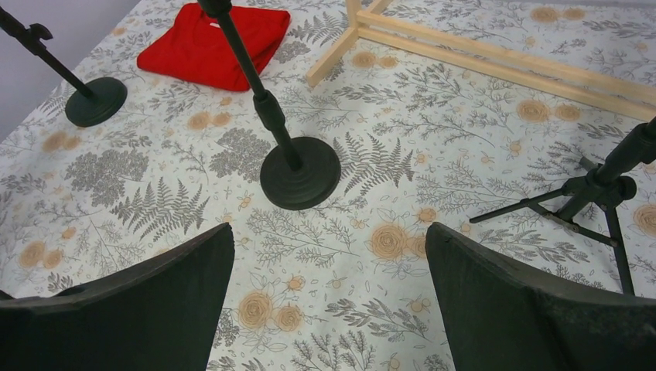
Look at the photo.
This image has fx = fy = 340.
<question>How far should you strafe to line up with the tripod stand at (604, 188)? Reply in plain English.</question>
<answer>Approximately 23.4cm right.</answer>
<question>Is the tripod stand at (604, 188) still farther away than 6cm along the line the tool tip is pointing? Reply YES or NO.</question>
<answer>YES</answer>
